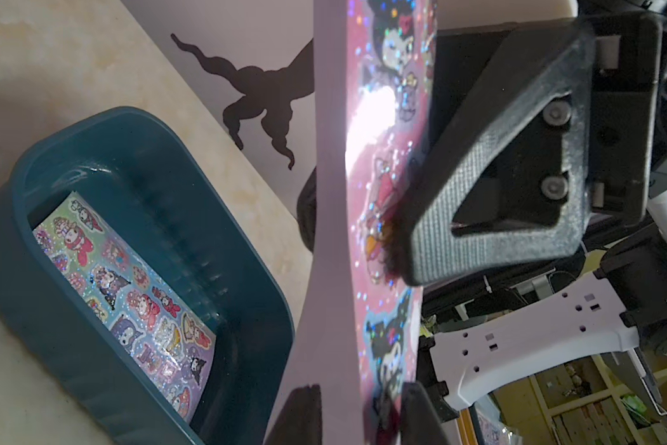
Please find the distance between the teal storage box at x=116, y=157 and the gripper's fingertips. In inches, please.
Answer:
~12.6 inches.
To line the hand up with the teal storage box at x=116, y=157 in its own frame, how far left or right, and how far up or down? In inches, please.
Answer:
Left 7.5 inches; down 2.3 inches.
